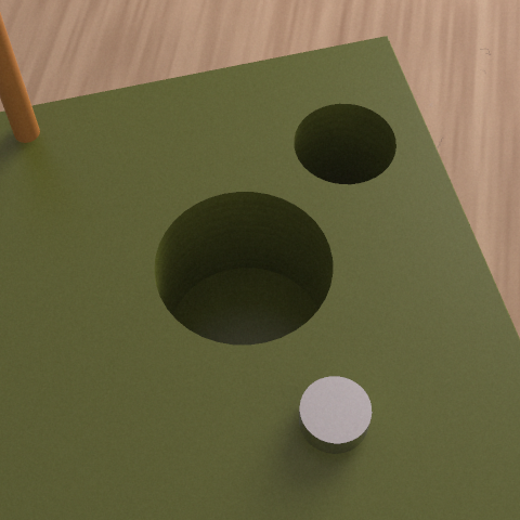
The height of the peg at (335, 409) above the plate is 0.3 in.
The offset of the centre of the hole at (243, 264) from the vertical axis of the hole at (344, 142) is 2.2 in.
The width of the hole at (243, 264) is 2.1 in.
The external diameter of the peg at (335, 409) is 0.7 in.
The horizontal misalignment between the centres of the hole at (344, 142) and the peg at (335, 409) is 3.7 in.
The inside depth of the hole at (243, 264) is 1.8 in.
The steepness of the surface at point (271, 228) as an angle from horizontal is 90°.
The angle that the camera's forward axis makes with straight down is 31°.
